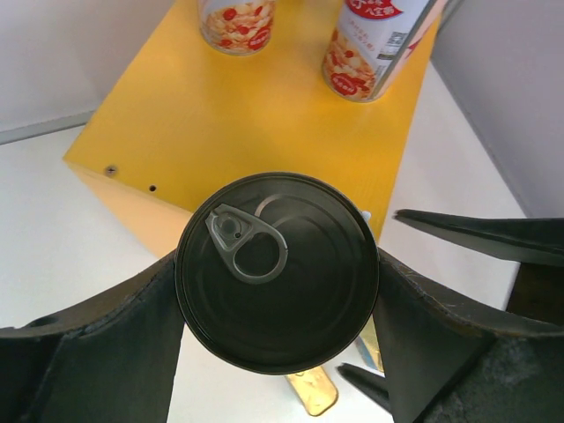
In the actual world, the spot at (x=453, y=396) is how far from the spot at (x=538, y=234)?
About 10.9cm, straight-line.

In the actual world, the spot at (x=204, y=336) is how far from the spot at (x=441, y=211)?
About 66.1cm, straight-line.

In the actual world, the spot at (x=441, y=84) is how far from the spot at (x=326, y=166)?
About 67.7cm, straight-line.

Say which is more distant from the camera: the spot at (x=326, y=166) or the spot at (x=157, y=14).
It's the spot at (x=157, y=14).

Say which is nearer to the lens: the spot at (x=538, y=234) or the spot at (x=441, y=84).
The spot at (x=538, y=234) is nearer the lens.

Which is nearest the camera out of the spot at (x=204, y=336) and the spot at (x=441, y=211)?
The nearer one is the spot at (x=204, y=336).

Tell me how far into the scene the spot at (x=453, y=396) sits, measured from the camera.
7.1cm or so.

